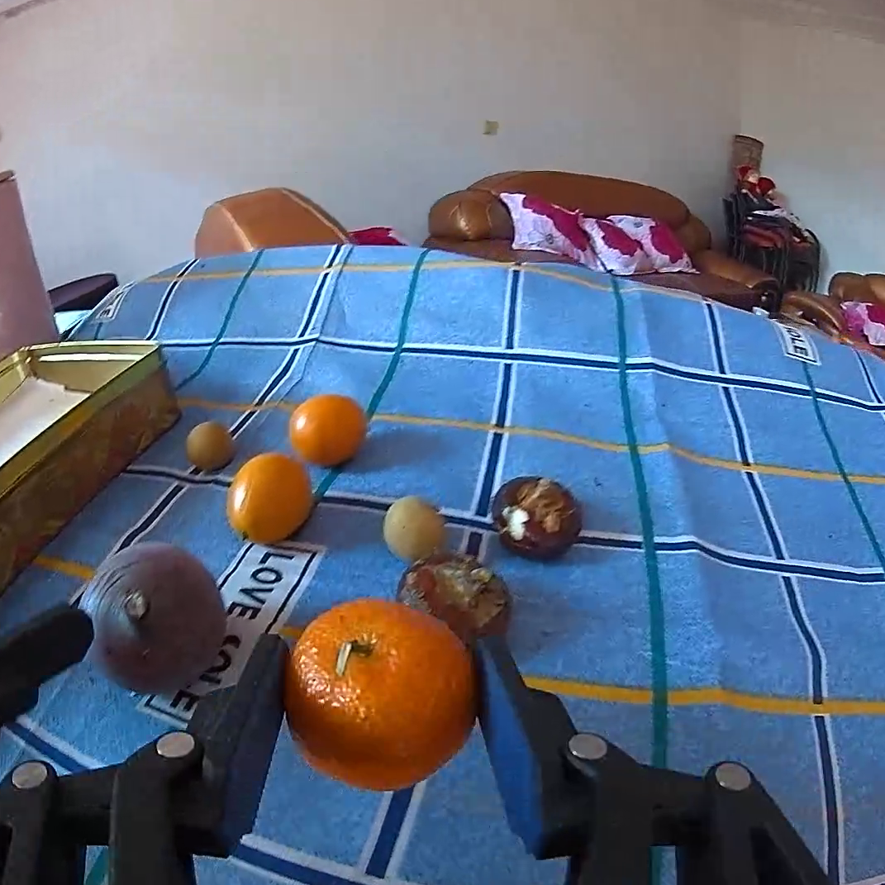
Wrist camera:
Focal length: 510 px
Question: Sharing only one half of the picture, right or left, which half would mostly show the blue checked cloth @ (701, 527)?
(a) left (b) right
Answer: (b)

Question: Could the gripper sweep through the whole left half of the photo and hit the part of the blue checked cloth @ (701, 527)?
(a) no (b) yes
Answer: (a)

